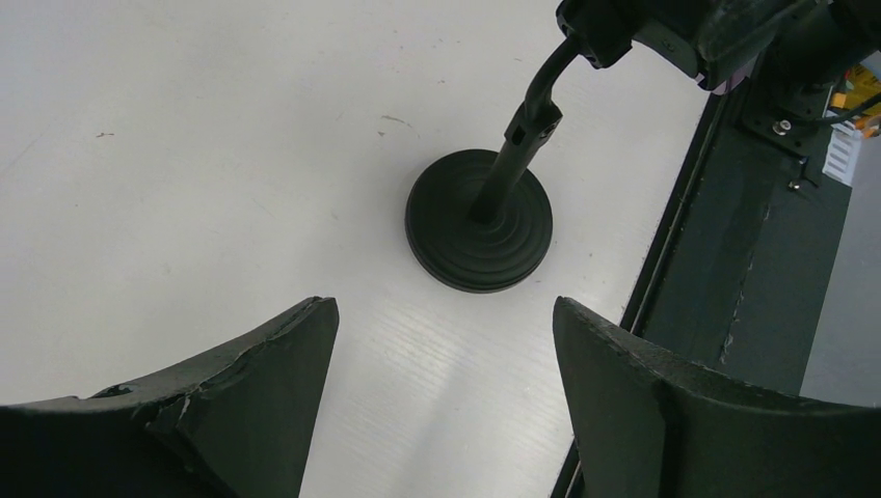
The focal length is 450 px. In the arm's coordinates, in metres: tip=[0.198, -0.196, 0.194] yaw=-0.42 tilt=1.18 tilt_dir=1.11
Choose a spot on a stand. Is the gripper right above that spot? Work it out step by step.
Stand: at (478, 204)
Where the gripper would land: (415, 353)
Offset right in the image: about 0.039 m
Offset up in the image: about 0.097 m
Image right, in the arm's axes = (cos(yaw), sin(yaw)) = (cos(-0.42), sin(-0.42)) = (0.913, -0.408)
Image up, in the arm's axes = (-sin(yaw), cos(yaw)) = (0.408, 0.913)
Move = offset right * image right + offset up * image up = 0.039 * (0.913, -0.408) + 0.097 * (0.408, 0.913) = (0.075, 0.073) m
Target = tip + move = (0.198, -0.196) + (0.075, 0.073) = (0.273, -0.123) m
Distance to move = sqrt(0.075^2 + 0.073^2) = 0.105 m
Lined up (within 0.02 m)? 0.105 >= 0.02, so no
